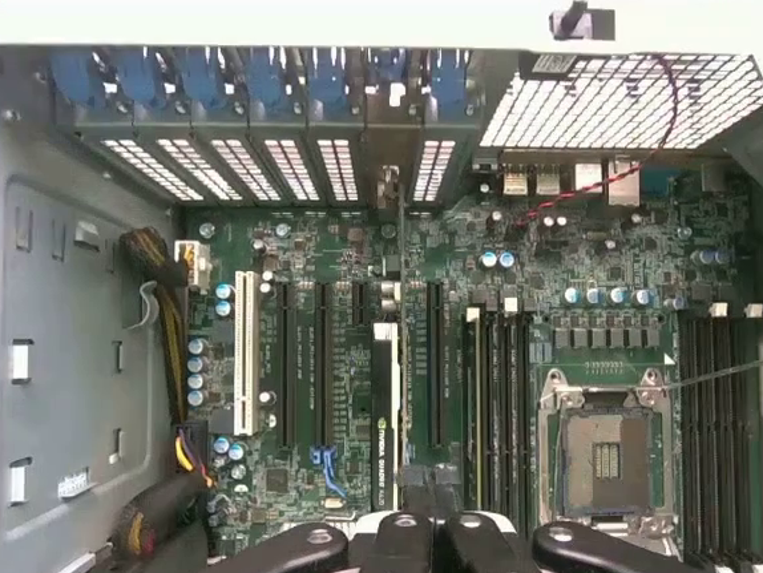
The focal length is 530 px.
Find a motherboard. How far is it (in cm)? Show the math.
Position in the image: (473, 354)
Endpoints: (187, 367), (679, 356)
Apparent span = sqrt((679 - 187)**2 + (367 - 356)**2) = 492 px
Physical span ~ 27.1 cm
Depth = focal length * physical span / apparent span = 530 * 27.1 / 492 = 29.2 cm
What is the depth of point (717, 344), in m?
0.295
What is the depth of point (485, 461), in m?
0.285
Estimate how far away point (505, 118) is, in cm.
22.6
